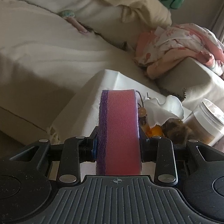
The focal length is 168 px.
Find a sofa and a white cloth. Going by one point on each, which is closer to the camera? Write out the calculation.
Sofa: pixel (4, 38), depth ≈ 43.5 cm
White cloth: pixel (163, 107), depth ≈ 28.4 cm
Compare the depths: 28.4 < 43.5
Closer to the camera: white cloth
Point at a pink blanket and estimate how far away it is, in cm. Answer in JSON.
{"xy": [183, 49], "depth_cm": 66.6}
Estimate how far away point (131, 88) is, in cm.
39.4
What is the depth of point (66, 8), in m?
0.889
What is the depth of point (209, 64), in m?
0.563
